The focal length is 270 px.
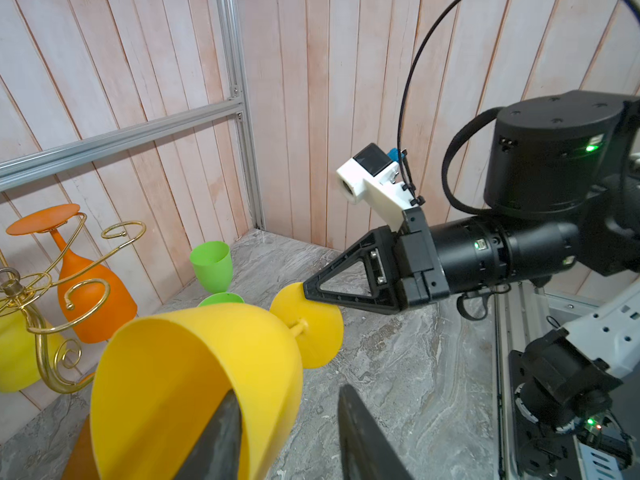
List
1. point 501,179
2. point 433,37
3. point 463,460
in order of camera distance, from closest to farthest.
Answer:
point 501,179
point 463,460
point 433,37

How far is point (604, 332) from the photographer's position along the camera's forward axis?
382 millimetres

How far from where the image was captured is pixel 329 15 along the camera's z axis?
0.59 meters

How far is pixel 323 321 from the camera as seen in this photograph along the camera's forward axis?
23.9 cm

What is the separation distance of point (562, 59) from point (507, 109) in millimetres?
457

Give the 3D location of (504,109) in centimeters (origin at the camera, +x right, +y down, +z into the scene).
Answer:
(12.8, -8.6, 20.7)

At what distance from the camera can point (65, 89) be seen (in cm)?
41.1

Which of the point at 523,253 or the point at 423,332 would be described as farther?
the point at 423,332

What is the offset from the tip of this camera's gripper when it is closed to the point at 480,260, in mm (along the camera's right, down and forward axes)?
(125, -38, 115)

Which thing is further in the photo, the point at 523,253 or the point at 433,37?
the point at 433,37

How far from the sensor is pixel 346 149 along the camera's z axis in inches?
28.26

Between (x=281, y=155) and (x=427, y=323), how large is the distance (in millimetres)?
562

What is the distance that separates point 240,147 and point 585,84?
2.459 ft

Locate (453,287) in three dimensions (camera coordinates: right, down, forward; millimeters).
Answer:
(97, 33, 211)

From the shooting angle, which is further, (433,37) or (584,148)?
(433,37)

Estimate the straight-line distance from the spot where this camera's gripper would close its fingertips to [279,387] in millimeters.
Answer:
13

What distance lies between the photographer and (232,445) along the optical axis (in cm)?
7.3

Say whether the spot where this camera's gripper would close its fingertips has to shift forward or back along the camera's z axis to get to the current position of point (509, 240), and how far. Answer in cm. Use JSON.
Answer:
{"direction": "forward", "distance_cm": 11.6}

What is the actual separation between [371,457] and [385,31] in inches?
27.09

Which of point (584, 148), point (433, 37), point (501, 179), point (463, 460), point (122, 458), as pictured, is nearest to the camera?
point (122, 458)

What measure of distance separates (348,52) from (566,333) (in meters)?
0.61

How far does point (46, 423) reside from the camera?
16.13 inches

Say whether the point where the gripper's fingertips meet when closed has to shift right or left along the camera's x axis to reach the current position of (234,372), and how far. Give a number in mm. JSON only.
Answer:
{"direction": "left", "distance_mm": 18}

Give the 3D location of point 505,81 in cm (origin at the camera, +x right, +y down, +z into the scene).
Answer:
(34.0, -27.5, 54.9)

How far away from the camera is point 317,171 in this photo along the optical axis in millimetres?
778

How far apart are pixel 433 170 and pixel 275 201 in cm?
46.9

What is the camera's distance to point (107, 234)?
50.4 cm
